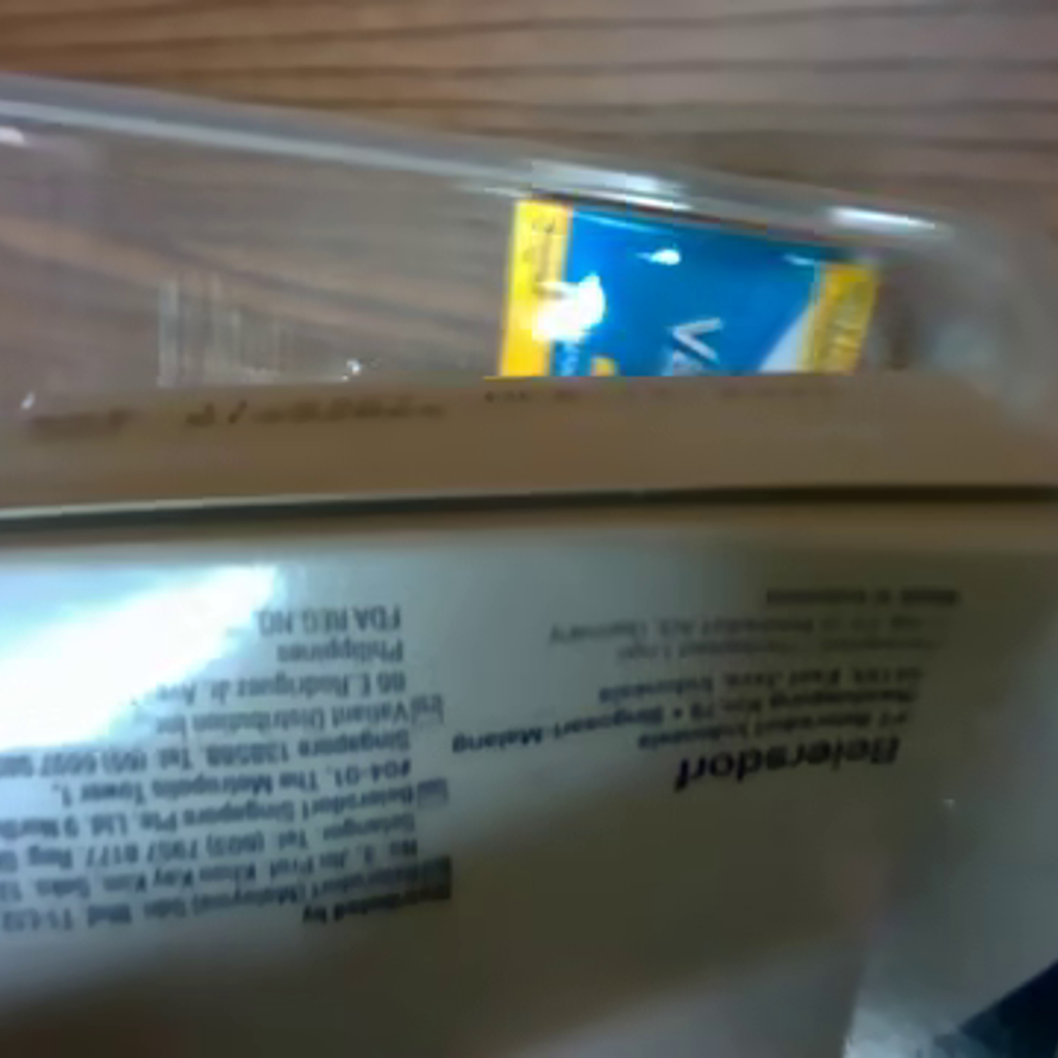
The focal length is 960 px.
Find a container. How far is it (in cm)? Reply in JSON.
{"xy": [180, 265], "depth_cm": 27.9}
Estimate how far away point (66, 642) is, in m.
0.05
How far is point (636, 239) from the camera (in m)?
0.21
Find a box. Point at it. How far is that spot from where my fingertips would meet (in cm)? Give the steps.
Where the fingertips would meet: at (521, 875), depth ≈ 9.5 cm
Box: at (686, 295), depth ≈ 21.6 cm
Ahead = object depth − fingertip depth = 21.6 − 9.5 = 12.1 cm
Right of the fingertips ≈ 3.7 cm
Down from the fingertips ≈ -8.7 cm
Total distance = √(ahead² + right² + down²) = √(12.1² + 3.7² + (-8.7)²) = 15.4 cm
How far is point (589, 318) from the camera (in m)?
0.22
